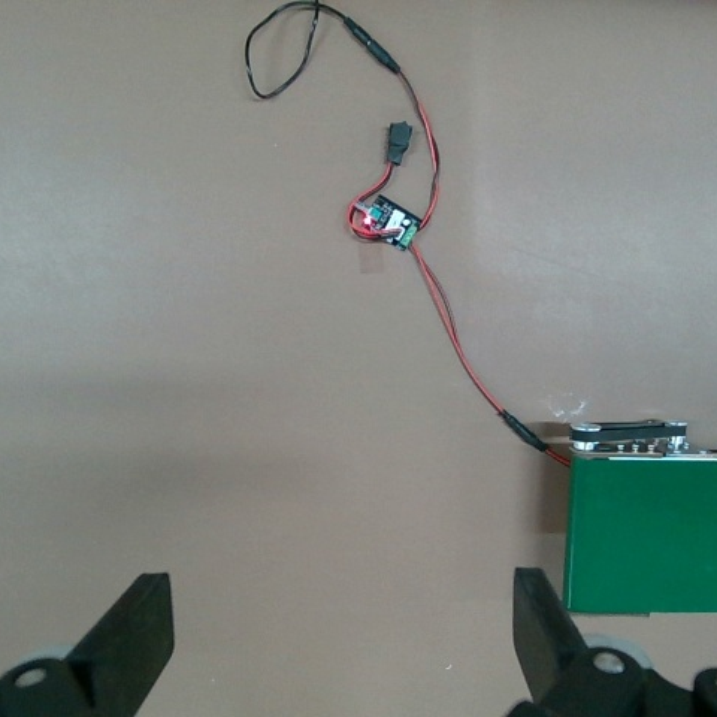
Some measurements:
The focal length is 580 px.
- By how much should the gripper move forward to bring its tips level with the small circuit board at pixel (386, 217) in meters? Format: JSON
- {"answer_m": 0.407}
- What planar nudge makes the fingers point straight at the small circuit board in meters? Format: JSON Count right and down as positive.
- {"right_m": 0.013, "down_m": -0.169}
